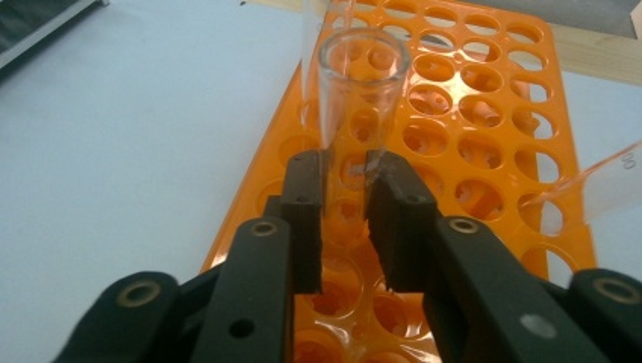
I'd like the distance from the camera to the point at (595,35).
A. 601 millimeters
B. 423 millimeters
C. 297 millimeters
C
How far into the scene is the point at (430,164), counting from the camera?
A. 434 millimeters
B. 126 millimeters
C. 234 millimeters
B
Which of the point at (624,250) or the point at (526,251) is the shorter distance from the camera?
A. the point at (526,251)
B. the point at (624,250)
A
If I'm looking through this camera, how far away is the point at (570,142)?
A. 76 millimeters
B. 135 millimeters
C. 42 millimeters
B
How far is the point at (105,138) from where the picture was taken?
A. 188 millimeters
B. 95 millimeters
C. 48 millimeters
A
